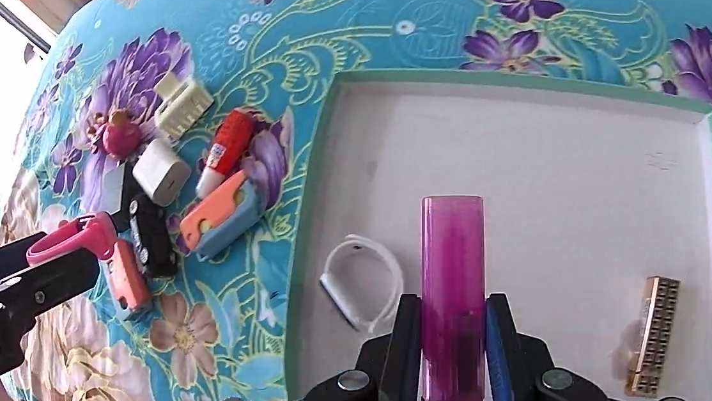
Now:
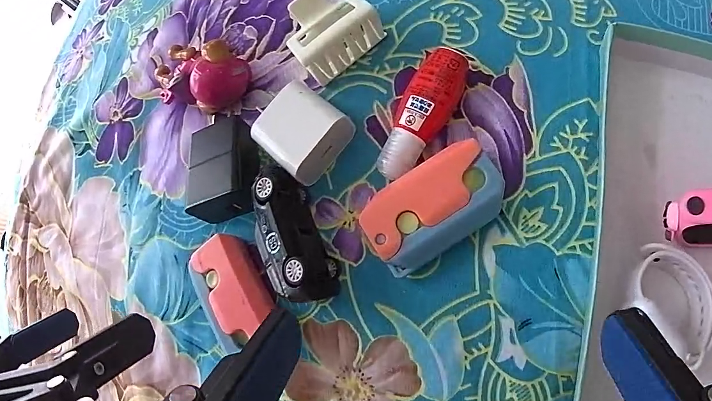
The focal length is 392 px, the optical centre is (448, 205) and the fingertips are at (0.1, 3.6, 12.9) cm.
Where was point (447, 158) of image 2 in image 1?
[227, 185]
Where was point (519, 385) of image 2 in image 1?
[272, 339]
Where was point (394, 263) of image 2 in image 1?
[197, 251]
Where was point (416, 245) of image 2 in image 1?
[207, 240]
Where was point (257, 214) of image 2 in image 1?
[132, 224]
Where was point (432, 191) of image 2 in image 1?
[217, 206]
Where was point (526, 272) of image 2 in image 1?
[275, 259]
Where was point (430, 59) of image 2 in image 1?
[229, 118]
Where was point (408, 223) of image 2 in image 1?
[204, 226]
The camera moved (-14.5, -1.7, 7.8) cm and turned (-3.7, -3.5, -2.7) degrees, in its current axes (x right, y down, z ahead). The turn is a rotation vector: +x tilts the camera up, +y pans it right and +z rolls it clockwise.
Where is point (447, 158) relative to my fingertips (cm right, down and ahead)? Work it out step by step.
In image 1: (227, 185)
Lens distortion: too large to triangulate
Depth ≈ 18.5 cm
Right of the camera = (x - centre x) · depth / focal length = (447 - 448) · 18.5 / 392 = 0.0 cm
Down from the camera = (y - centre y) · depth / focal length = (158 - 205) · 18.5 / 392 = -2.2 cm
Offset = (right, down, depth) - fingertips = (0.0, -2.2, 18.5) - (0.1, 3.6, 12.9) = (-0.1, -5.8, 5.6) cm
Between the fingers? no
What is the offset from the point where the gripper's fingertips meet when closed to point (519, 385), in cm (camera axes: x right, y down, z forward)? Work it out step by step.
In image 1: (272, 339)
Lens distortion: too large to triangulate
Depth ≈ 17.6 cm
Right of the camera ≈ 3.5 cm
Down from the camera ≈ 8.8 cm
Offset = (right, down, depth) - fingertips = (3.5, 8.8, 17.6) - (0.1, 3.6, 12.9) = (3.4, 5.2, 4.7) cm
Between the fingers? no
